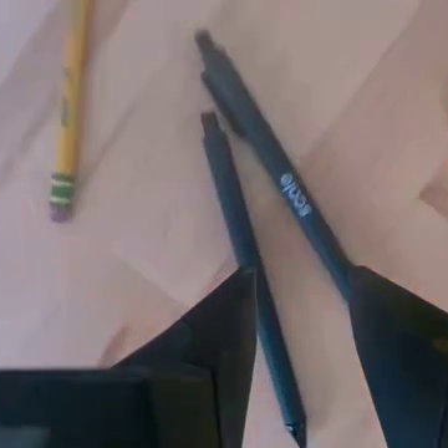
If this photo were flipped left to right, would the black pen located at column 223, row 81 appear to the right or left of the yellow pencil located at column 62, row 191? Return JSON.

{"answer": "left"}

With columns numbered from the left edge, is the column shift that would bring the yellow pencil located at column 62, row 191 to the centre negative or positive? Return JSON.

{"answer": "positive"}

